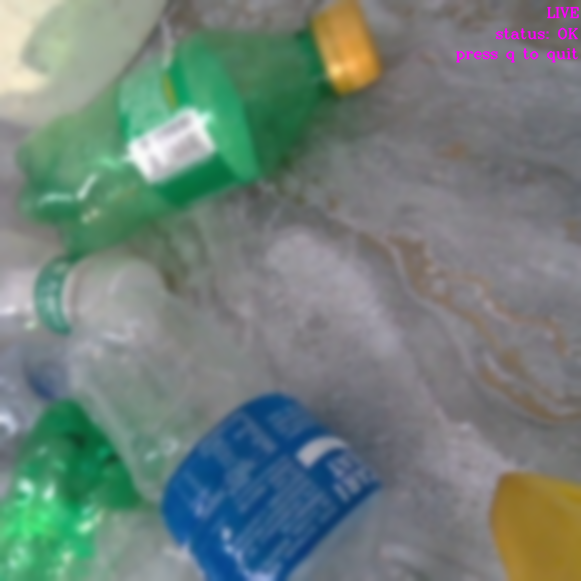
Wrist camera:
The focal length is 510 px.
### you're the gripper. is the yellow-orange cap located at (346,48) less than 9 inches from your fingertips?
Yep.

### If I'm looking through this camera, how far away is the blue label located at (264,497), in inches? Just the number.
5.7

